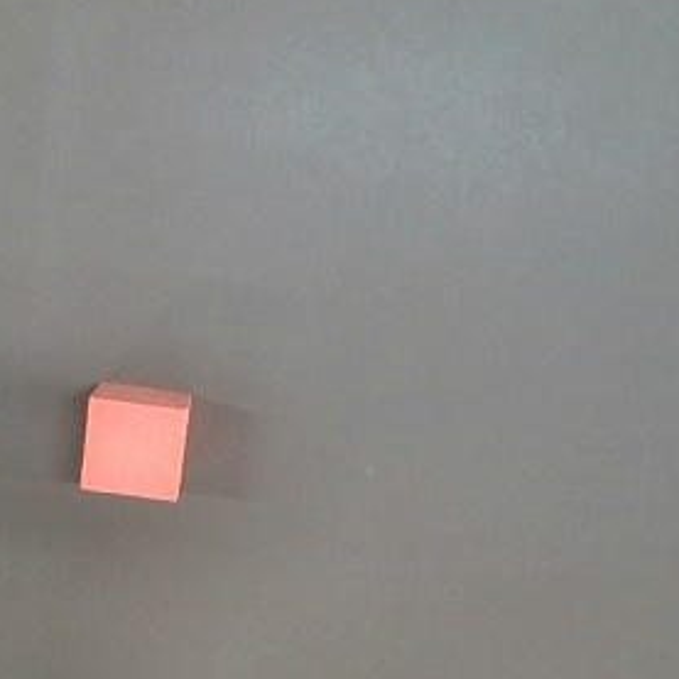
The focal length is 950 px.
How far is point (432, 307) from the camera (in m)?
0.63
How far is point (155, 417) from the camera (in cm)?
58.8
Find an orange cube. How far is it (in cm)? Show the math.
Location: (136, 442)
Opposite edges: (87, 436), (185, 447)
Size in pixels = √((185 − 87)² + (447 − 436)²) = 99 px
True size ≈ 6.1 cm
Depth = focal length × true size ÷ size in pixels = 950 × 6.1 ÷ 99 = 58.5 cm
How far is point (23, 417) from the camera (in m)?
0.65
